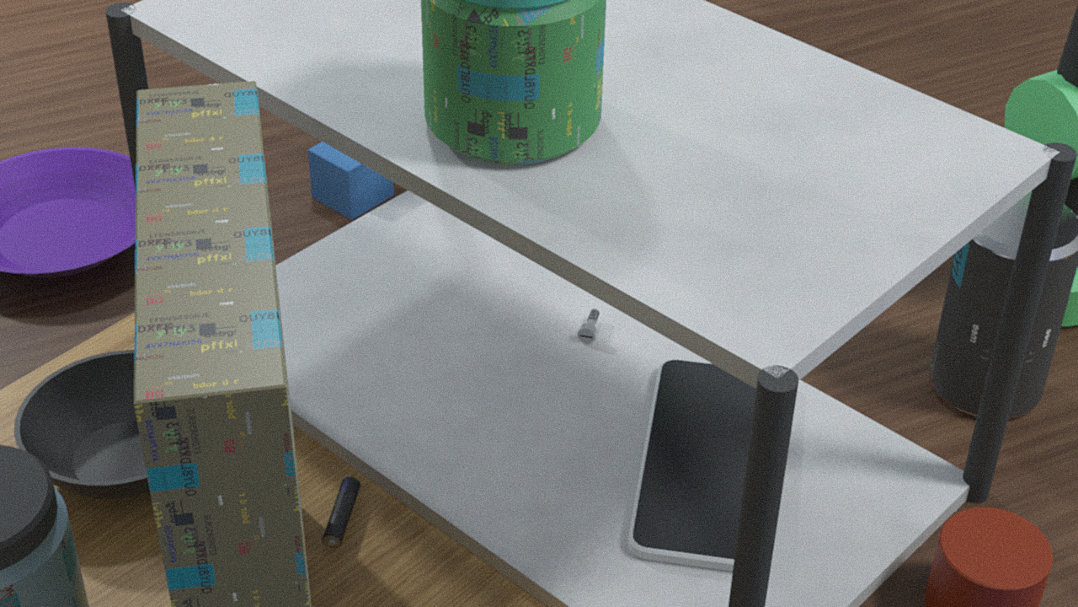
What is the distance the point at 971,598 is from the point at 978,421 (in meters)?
0.11

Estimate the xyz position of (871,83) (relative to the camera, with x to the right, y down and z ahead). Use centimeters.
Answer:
(16.4, -10.8, 81.6)

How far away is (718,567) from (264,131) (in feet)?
1.69

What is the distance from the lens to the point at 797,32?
131.0cm

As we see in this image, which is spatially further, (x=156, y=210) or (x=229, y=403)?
(x=156, y=210)

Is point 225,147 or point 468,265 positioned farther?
point 468,265

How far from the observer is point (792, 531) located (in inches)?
34.25

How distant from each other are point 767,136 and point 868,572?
236mm

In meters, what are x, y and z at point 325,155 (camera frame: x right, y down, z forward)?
(-0.141, -0.098, 1.092)

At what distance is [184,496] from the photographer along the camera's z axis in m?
0.59

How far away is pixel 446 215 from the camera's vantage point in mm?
1089

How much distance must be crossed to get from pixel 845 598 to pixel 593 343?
9.16 inches

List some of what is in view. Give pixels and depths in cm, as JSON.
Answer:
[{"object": "plate", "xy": [65, 210], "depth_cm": 109.9}, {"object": "phone", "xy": [693, 466], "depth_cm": 89.5}]

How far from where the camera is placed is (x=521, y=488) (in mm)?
892

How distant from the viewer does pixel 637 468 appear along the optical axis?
0.91 metres

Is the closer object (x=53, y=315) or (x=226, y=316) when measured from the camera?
(x=226, y=316)

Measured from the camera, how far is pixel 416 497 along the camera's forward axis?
0.89 metres

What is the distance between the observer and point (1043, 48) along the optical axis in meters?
1.30
